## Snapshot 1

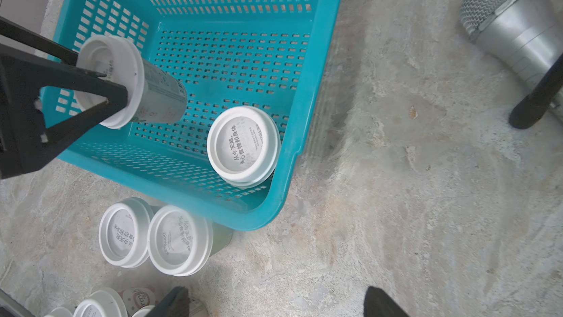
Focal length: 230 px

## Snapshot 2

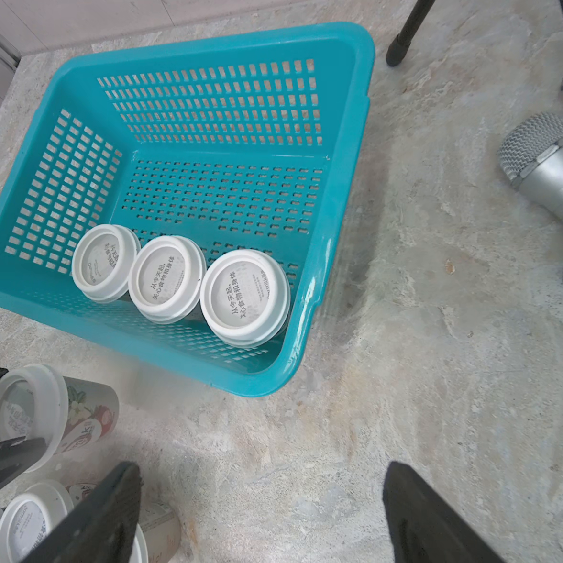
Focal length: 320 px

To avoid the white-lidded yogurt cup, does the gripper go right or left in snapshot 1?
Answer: Right.
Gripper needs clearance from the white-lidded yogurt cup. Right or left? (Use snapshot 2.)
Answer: Right.
